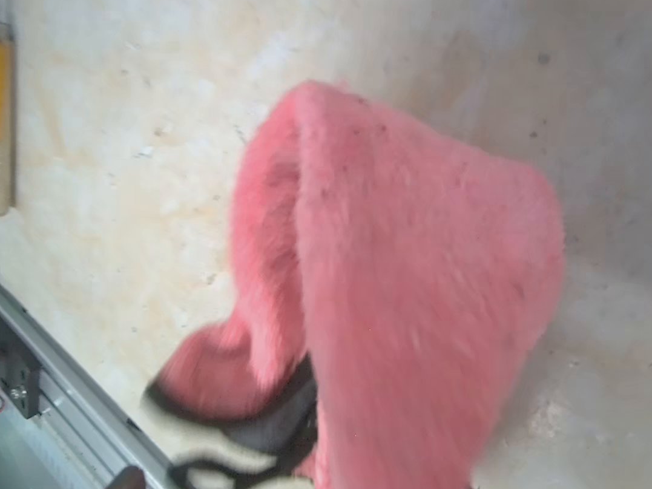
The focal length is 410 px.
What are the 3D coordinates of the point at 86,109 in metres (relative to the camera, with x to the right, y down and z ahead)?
(-0.148, -0.078, 0.237)

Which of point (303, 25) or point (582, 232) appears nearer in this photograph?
point (582, 232)

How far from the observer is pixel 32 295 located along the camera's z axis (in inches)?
13.12

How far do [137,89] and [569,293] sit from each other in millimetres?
215

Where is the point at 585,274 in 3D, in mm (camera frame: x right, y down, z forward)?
(80, 9, 135)

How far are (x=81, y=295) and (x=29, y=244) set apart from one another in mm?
75

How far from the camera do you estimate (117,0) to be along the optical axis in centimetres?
20.2

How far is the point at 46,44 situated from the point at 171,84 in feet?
0.382

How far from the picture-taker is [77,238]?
0.277 metres

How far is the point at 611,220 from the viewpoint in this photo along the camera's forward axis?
0.129m

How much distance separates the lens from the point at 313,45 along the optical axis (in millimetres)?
158

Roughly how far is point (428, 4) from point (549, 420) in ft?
0.457

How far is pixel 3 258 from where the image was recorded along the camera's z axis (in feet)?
1.137

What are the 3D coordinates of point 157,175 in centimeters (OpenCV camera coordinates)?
(-9.5, -3.6, 22.0)

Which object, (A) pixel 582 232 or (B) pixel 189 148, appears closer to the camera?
(A) pixel 582 232

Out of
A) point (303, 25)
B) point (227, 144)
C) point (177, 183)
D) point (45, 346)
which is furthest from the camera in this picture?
point (45, 346)

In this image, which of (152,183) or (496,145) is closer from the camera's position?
(496,145)

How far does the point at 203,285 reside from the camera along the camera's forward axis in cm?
22.3

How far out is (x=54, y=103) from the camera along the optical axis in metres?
0.252

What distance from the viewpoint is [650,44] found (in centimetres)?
11.5

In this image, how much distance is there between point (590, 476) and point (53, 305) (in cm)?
36.0

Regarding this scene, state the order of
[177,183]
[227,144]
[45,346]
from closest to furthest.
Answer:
[227,144] → [177,183] → [45,346]
